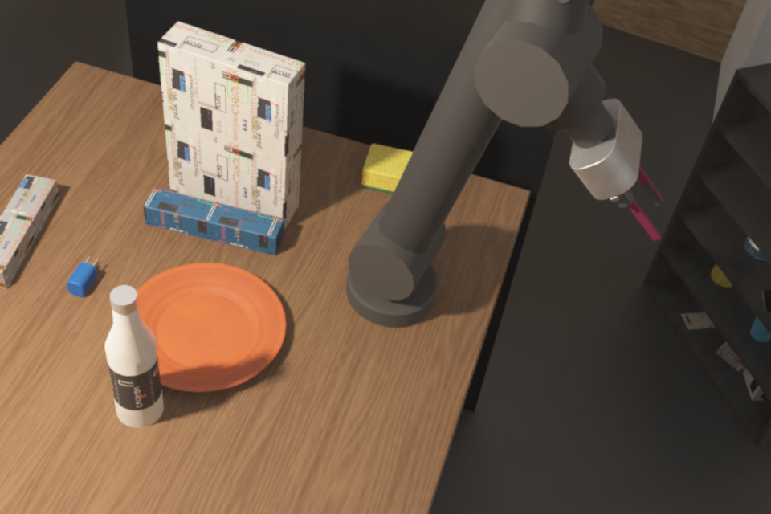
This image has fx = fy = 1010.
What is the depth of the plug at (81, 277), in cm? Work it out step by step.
Physical size ~ 4.9 cm
Edge pixels: (71, 294), (91, 264)
Apparent size = sqrt((91 - 71)**2 + (294 - 264)**2) = 36 px
Distance = focal length * physical size / apparent size = 1010 * 4.9 / 36 = 137.5 cm
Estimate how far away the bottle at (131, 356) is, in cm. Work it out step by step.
Physical size ~ 5.8 cm
Edge pixels: (108, 360), (157, 352)
Apparent size = sqrt((157 - 108)**2 + (360 - 352)**2) = 50 px
Distance = focal length * physical size / apparent size = 1010 * 5.8 / 50 = 117.2 cm
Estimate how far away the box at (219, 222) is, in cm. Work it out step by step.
Physical size ~ 21.4 cm
Edge pixels: (144, 204), (282, 237)
Apparent size = sqrt((282 - 144)**2 + (237 - 204)**2) = 142 px
Distance = focal length * physical size / apparent size = 1010 * 21.4 / 142 = 152.2 cm
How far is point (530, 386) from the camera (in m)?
2.58
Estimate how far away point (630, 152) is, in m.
1.09
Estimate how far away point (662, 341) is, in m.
2.72
